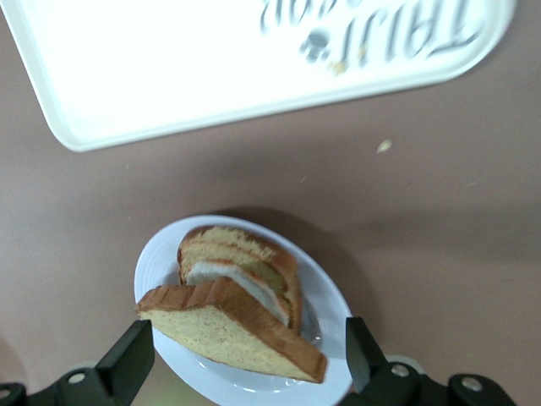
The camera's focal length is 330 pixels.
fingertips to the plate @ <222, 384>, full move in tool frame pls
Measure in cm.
left: 3.8 cm, down: 13.8 cm and forward: 14.6 cm
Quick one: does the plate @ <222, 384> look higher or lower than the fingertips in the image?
lower
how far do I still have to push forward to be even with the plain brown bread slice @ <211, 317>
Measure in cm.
about 3.5 cm
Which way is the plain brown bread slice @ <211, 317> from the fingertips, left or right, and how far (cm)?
left: 2.6 cm
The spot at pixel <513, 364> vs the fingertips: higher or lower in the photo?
lower
